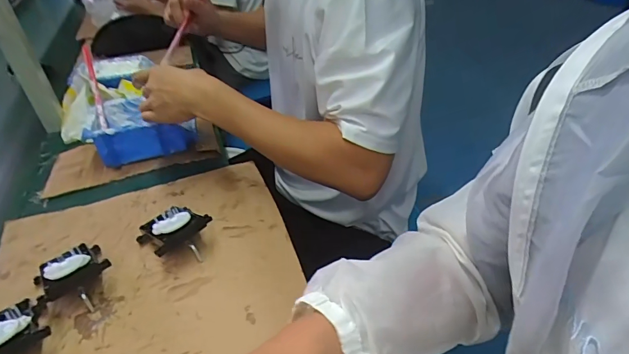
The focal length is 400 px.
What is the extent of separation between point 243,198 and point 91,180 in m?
0.314

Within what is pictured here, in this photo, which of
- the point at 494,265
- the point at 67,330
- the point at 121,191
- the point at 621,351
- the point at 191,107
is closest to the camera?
the point at 621,351

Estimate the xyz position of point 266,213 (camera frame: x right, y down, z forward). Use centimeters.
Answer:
(-7.1, 5.4, 59.6)

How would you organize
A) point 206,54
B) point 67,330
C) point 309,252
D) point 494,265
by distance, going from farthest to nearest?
point 206,54, point 309,252, point 67,330, point 494,265

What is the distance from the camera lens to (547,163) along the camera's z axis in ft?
0.900

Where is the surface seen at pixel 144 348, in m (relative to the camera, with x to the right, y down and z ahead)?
(-0.189, 0.190, 0.444)

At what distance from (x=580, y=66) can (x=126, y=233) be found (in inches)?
22.99

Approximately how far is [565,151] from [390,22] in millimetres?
295

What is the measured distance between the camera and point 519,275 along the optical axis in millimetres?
311

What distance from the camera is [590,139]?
24.2 centimetres

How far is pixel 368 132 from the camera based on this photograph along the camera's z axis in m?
0.500

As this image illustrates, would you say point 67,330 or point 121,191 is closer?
point 67,330

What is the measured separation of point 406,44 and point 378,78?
0.060m

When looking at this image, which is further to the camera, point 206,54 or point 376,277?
point 206,54

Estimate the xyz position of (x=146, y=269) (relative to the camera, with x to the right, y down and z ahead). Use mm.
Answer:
(-226, 125, 538)

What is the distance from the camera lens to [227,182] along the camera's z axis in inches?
26.22

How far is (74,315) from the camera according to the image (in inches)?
19.35

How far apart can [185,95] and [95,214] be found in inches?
10.02

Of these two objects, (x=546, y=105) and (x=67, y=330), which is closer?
(x=546, y=105)

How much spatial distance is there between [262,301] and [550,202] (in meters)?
0.330

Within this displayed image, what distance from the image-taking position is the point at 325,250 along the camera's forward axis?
2.797 feet

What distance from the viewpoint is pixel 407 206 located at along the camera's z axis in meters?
0.773

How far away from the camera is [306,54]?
0.577 meters
